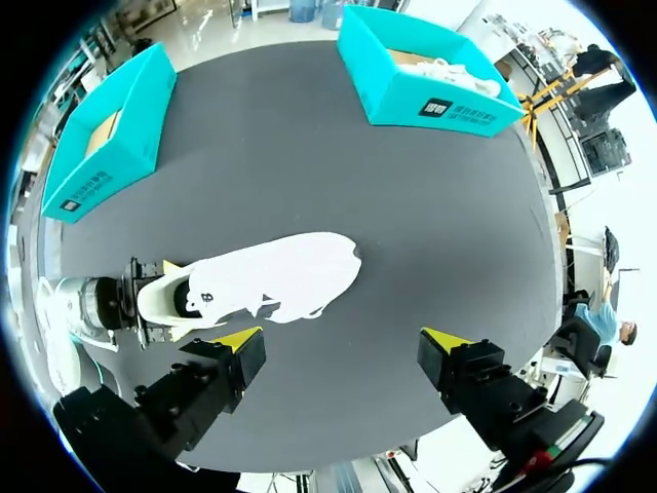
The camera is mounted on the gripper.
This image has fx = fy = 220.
[request] Compared to the surface at (245,221), how much farther from the lens is the surface at (453,318)? A rough figure will do. Write numbers in words.
[reply] six centimetres
[request] Could you work out the distance between the surface at (224,330) and the surface at (453,318)? A rough figure will do. Write numbers in words.
[reply] thirty-nine centimetres
[request] please estimate depth for the surface at (296,298)
A rough figure will do. Write numbers in words.
[reply] twenty-six centimetres
